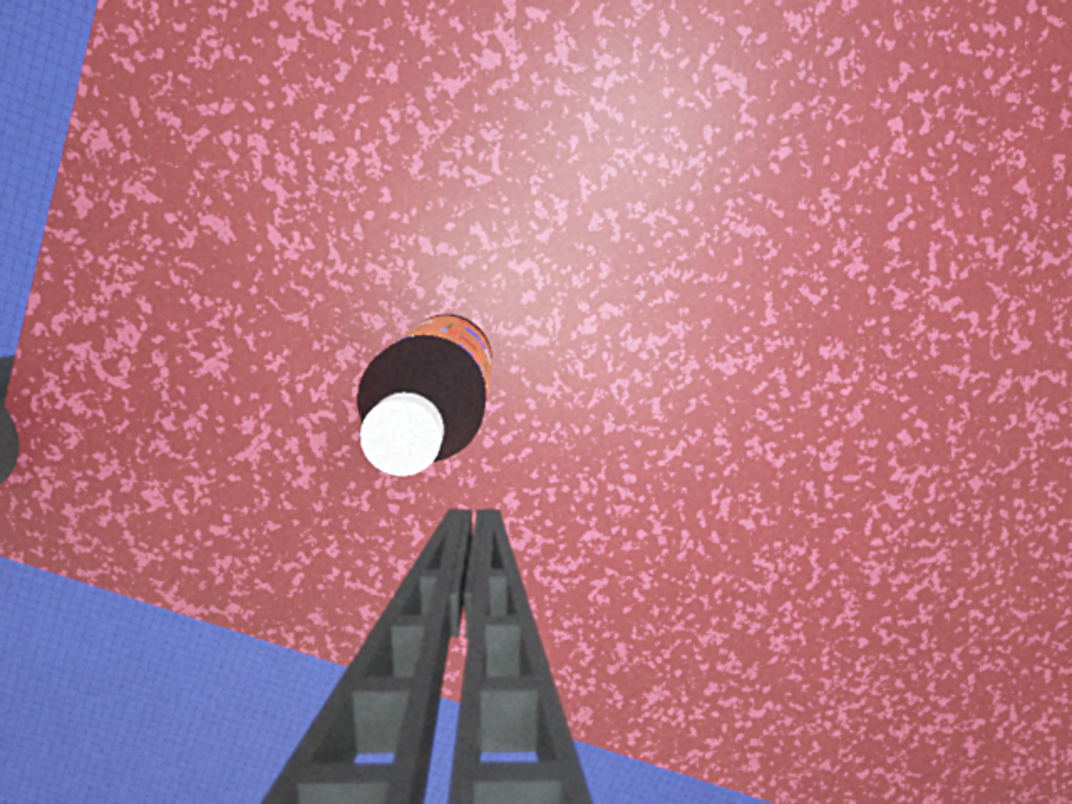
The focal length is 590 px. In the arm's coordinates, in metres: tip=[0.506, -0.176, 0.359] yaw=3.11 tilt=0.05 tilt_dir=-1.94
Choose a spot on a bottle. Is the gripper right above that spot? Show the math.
Bottle: pixel (431, 379)
Where the gripper would land: (495, 355)
Gap right in the image ≈ -0.024 m
Gap up in the image ≈ 0.015 m (measured in the arm's xy plane; from this camera angle, the point appears below the landing spot)
Image right, in the arm's axes = (cos(yaw), sin(yaw)) = (cos(3.11), sin(3.11)) = (-1.000, 0.032)
Image up, in the arm's axes = (-sin(yaw), cos(yaw)) = (-0.032, -1.000)
Move = gap right * image right + gap up * image up = -0.024 * (-1.000, 0.032) + 0.015 * (-0.032, -1.000) = (0.024, -0.016) m
New position = tip + move = (0.506, -0.176) + (0.024, -0.016) = (0.530, -0.192) m
Length of the move = sqrt(0.024^2 + (-0.016)^2) = 0.029 m
Lined up (within 0.02 m)? 0.029 >= 0.02, so no
